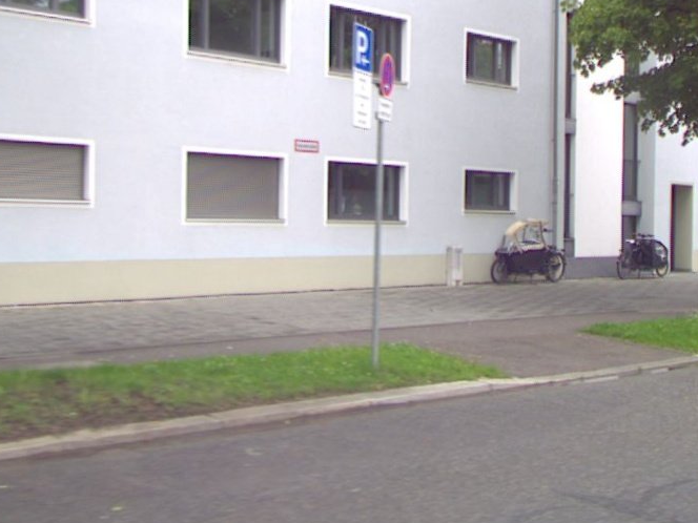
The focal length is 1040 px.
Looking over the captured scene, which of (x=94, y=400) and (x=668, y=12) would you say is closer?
(x=94, y=400)

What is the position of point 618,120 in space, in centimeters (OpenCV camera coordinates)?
(694, -351, 2696)

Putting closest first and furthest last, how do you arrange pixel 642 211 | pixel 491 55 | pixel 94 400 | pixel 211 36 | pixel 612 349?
pixel 94 400
pixel 612 349
pixel 211 36
pixel 491 55
pixel 642 211

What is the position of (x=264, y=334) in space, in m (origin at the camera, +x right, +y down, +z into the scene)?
(-1.03, 0.85, 12.67)

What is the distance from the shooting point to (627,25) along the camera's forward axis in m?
17.5

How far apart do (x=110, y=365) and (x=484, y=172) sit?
55.9 feet

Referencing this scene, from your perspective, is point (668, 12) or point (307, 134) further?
point (307, 134)

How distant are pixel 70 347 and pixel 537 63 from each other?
15.6 meters

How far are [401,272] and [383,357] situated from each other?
415 inches

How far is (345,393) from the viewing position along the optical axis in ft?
30.8

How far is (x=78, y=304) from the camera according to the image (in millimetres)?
14926

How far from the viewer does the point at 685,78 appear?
1784 centimetres

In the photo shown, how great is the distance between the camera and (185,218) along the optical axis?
17.4m

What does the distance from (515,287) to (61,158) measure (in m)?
9.22

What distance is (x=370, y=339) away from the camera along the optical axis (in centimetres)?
1211

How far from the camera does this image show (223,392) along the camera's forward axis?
8.90 m

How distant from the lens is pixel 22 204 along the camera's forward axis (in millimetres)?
15396

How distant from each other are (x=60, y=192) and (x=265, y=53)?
4.76 metres

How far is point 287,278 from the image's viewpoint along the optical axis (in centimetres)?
1900

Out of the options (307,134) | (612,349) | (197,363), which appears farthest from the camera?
(307,134)

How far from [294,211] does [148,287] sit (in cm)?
336

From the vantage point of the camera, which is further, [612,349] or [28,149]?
[28,149]

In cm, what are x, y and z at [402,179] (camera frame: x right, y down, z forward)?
(107, -160, 2113)
